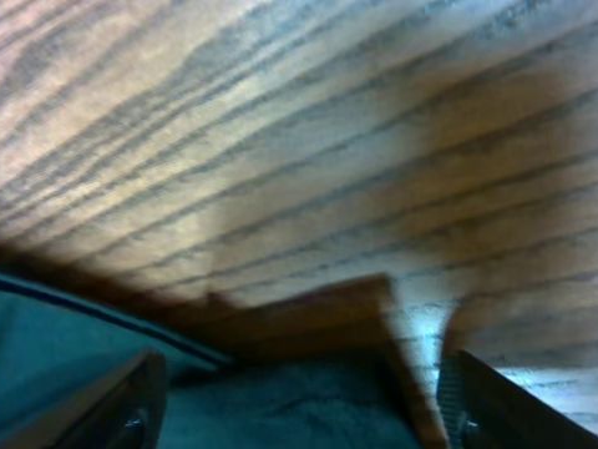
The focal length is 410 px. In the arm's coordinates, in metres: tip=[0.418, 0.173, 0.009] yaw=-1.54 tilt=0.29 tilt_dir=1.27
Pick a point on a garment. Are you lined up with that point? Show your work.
Garment: at (13, 343)
Where the gripper would land: (317, 332)
Offset right in the image ~ -0.111 m
Offset up in the image ~ -0.024 m
Image right, in the arm's axes = (cos(yaw), sin(yaw)) = (cos(-1.54), sin(-1.54)) = (0.031, -1.000)
Image up, in the arm's axes = (-sin(yaw), cos(yaw)) = (1.000, 0.031)
Move = offset right * image right + offset up * image up = -0.111 * (0.031, -1.000) + (-0.024) * (1.000, 0.031) = (-0.027, 0.110) m
Target = tip + move = (0.418, 0.173) + (-0.027, 0.110) = (0.391, 0.283) m
Distance to move = sqrt((-0.027)**2 + 0.110**2) = 0.113 m
Lined up (within 0.02 m)? 0.113 >= 0.02, so no
